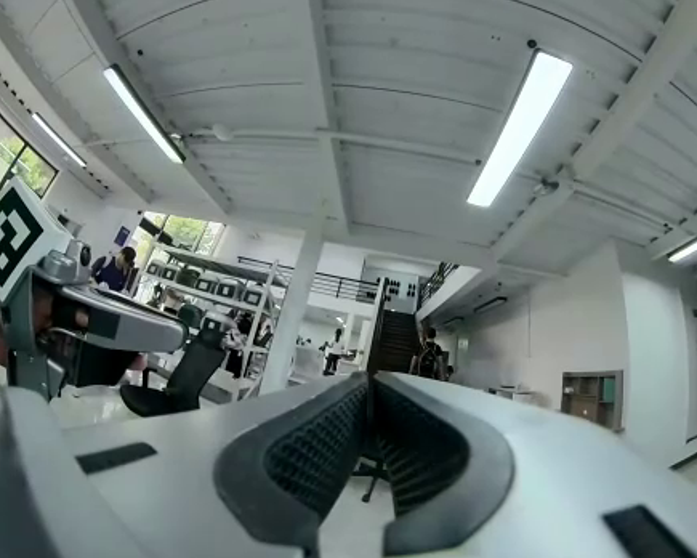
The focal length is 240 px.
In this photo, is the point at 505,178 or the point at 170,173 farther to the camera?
the point at 170,173

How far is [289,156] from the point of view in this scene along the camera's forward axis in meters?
2.32

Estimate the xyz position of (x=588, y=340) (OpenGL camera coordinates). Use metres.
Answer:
(2.869, -0.831, -2.091)

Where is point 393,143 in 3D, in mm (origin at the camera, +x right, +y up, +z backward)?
(335, 1051, -1678)

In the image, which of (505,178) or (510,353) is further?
(510,353)

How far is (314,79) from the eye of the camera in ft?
4.08

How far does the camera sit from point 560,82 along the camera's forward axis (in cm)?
65.3

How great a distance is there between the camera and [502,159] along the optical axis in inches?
47.92

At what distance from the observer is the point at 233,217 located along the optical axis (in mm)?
3573

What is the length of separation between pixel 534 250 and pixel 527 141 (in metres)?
2.21

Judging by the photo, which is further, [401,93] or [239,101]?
[239,101]

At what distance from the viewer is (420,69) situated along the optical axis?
3.873 ft

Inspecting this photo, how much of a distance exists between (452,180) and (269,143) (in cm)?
186.5

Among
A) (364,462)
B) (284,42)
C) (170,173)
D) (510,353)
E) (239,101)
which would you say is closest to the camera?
(284,42)

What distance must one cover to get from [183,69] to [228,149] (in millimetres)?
1018

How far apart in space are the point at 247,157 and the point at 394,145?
1761 millimetres

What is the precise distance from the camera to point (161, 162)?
110.30 inches

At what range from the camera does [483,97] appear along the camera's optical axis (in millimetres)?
1208

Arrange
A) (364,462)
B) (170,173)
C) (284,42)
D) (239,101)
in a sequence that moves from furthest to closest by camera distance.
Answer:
(170,173), (364,462), (239,101), (284,42)

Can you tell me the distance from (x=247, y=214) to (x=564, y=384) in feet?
16.75

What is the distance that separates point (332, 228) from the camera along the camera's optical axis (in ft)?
10.99

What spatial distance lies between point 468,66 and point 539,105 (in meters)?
0.56

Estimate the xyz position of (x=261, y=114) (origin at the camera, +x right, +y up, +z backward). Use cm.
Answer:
(-81.4, 145.5, -185.3)
